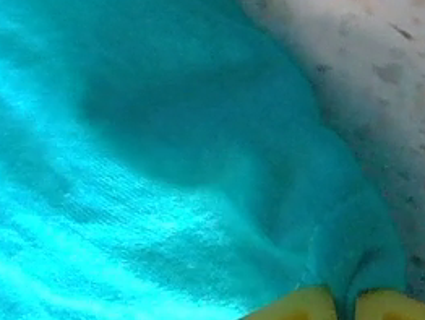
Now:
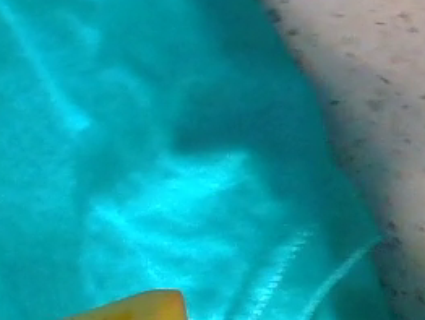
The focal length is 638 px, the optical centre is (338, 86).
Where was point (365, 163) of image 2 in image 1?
[375, 164]
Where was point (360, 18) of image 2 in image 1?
out of view
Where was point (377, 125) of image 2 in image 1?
[392, 106]
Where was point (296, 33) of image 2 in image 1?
out of view
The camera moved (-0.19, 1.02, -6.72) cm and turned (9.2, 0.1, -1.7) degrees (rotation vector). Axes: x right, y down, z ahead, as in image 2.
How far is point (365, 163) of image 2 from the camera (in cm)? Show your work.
In image 1: (375, 164)
Lens distortion: small
Corrected for the turn = (375, 164) rotated by (-9.2, -0.1, 1.7) degrees = (371, 272)
Parallax in y = 272 - 163 = 109 px
Pixels from centre = 272 - 86 = 186 px
Depth = (focal length * move down - pixels from centre * move ahead) / parallax = (638 * 1.02 - 186 * (-6.72)) / 109 = (650.76 - (-1249.92)) / 109 = 1900.68 / 109 = 17.4 cm
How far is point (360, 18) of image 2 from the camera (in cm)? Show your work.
In image 1: out of view, so can't triangulate
Estimated depth ≈ 17.7 cm
